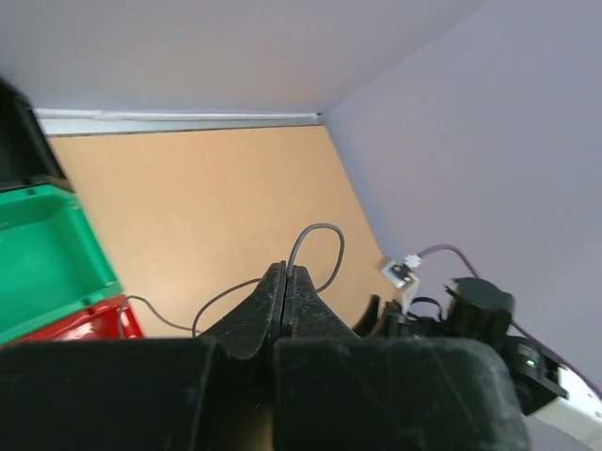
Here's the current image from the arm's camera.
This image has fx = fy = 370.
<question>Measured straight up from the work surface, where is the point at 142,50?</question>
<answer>4.9 inches</answer>
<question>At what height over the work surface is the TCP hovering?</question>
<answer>13.6 inches</answer>
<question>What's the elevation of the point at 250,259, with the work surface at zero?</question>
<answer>0.0 inches</answer>
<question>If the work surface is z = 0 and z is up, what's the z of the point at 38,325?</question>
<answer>3.0 inches</answer>
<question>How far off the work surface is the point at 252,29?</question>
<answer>7.7 inches</answer>
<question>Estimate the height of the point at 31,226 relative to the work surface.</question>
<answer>0.0 inches</answer>
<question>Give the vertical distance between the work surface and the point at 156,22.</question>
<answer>6.7 inches</answer>
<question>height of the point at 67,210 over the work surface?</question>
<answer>1.5 inches</answer>
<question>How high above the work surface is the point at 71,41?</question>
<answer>4.8 inches</answer>
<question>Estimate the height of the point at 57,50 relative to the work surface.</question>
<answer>4.2 inches</answer>
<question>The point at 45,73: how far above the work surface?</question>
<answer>2.6 inches</answer>
